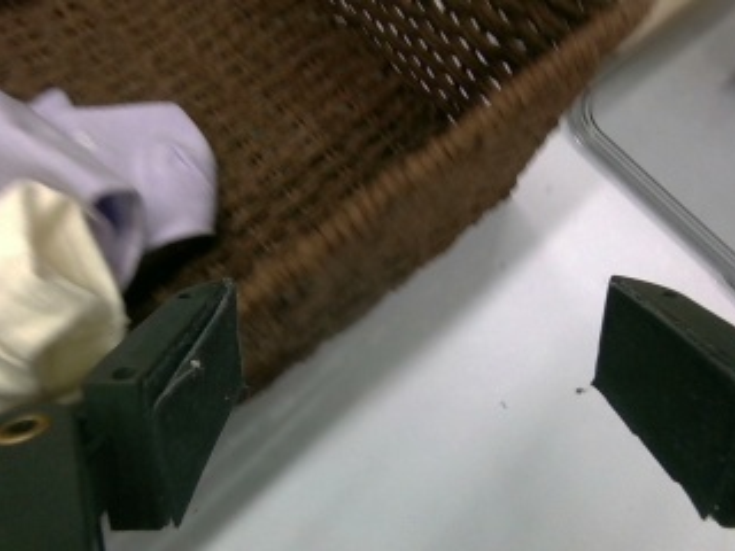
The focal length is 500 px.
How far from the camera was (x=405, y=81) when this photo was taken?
0.27m

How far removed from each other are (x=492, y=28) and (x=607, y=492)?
0.20 m

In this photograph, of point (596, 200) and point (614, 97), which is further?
point (614, 97)

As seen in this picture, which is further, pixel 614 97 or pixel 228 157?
pixel 614 97

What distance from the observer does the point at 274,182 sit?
24.1 cm

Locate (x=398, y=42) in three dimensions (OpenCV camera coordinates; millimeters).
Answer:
(16, -118, 251)

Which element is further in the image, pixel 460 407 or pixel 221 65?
pixel 221 65

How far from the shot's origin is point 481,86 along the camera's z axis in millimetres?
224

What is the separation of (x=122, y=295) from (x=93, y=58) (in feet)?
0.44

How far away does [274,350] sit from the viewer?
0.540ft

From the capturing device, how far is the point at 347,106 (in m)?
0.26

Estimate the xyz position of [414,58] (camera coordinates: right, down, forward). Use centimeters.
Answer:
(2.4, -10.9, 25.0)

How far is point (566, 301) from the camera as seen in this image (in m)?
0.24

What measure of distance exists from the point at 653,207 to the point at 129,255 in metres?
0.26

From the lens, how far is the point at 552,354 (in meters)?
0.23

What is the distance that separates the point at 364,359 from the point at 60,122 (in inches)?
6.72

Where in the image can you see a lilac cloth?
(104, 161)

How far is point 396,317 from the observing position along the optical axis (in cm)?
22.8
